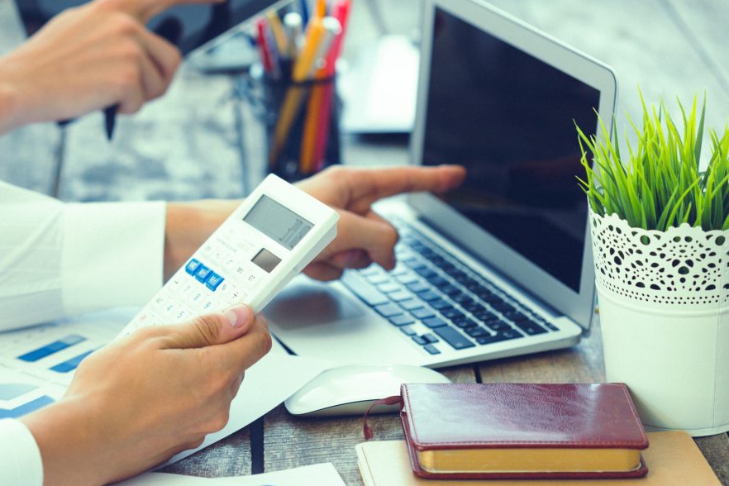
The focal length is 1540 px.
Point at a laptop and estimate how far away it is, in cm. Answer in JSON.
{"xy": [481, 226], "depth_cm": 122.3}
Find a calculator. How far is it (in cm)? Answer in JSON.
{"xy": [245, 256], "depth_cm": 103.0}
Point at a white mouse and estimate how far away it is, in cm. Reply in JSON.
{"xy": [356, 388], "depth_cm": 102.3}
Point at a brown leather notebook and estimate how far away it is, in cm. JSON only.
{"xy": [522, 431], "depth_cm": 93.6}
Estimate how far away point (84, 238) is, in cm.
113.9
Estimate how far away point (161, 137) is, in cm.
155.7
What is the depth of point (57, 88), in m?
1.329
